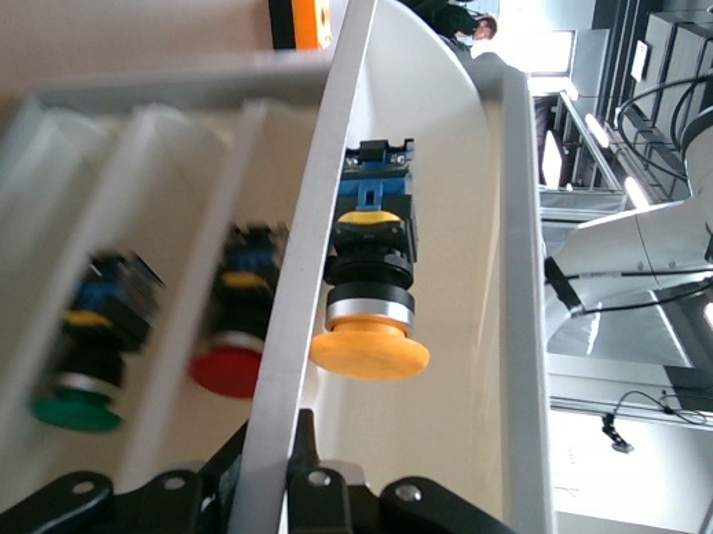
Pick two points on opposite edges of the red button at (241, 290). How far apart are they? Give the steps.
Physical size ≈ 8.0 cm
Endpoints: (218, 393), (257, 225)
Apparent size = √((257 - 218)² + (393 - 225)²) = 172 px
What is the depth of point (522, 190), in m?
0.22
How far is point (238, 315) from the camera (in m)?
0.23
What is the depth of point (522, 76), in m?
0.25
